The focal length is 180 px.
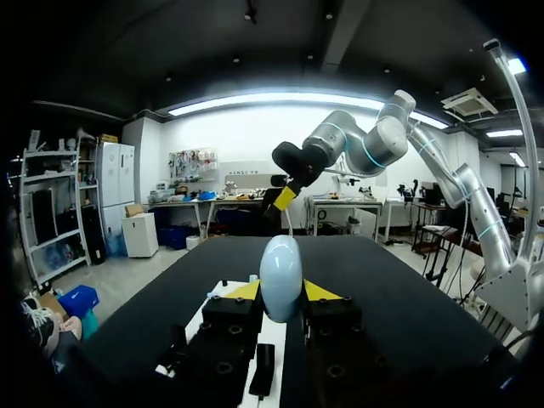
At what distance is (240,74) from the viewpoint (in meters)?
2.287

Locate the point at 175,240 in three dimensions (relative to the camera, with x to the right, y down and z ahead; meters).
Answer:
(-1.721, 0.412, 2.441)

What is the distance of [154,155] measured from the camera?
292.0 cm

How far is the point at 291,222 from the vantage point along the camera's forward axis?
3185mm

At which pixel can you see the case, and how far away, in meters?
(280,276), 0.091 meters

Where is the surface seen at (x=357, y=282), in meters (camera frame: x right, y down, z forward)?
(0.172, 0.162, 0.378)

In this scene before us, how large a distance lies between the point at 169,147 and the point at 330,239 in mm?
3866

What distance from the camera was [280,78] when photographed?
7.660 feet

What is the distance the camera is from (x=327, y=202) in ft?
7.466

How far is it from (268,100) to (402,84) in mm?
2716

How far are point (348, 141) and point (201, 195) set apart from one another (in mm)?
2776

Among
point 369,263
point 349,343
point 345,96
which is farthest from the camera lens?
point 345,96

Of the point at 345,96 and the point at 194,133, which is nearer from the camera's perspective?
the point at 345,96

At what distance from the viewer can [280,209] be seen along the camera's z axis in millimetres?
312

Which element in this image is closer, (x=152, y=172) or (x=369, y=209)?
(x=369, y=209)

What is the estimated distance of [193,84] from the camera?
7.602 ft

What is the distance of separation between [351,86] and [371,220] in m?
2.308

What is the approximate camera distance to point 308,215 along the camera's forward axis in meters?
2.736
